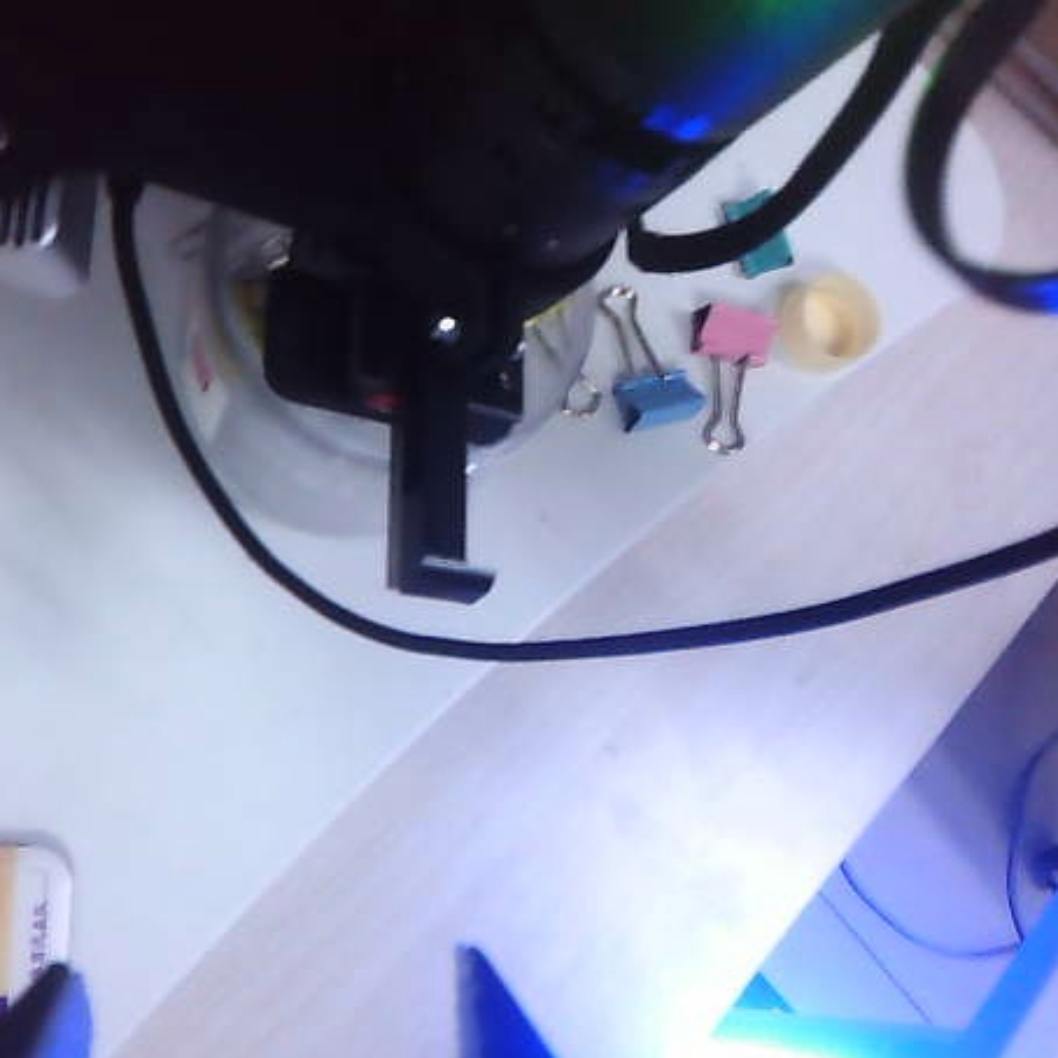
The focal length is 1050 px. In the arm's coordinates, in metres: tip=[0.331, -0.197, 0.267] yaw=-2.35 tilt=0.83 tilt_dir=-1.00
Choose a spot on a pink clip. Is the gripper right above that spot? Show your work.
Pink clip: pixel (730, 332)
Where the gripper would land: (154, 914)
Offset right in the picture ≈ 0.176 m
Offset up in the picture ≈ 0.191 m
Picture right, in the arm's axes = (cos(yaw), sin(yaw)) = (cos(-2.35), sin(-2.35)) = (-0.703, -0.711)
Picture up, in the arm's axes = (-sin(yaw), cos(yaw)) = (0.711, -0.703)
Move = offset right * picture right + offset up * picture up = 0.176 * (-0.703, -0.711) + 0.191 * (0.711, -0.703) = (0.012, -0.259) m
Goal = tip + move = (0.331, -0.197) + (0.012, -0.259) = (0.343, -0.456) m
Distance to move = sqrt(0.012^2 + (-0.259)^2) = 0.259 m
Lined up (within 0.02 m)? 0.259 >= 0.02, so no
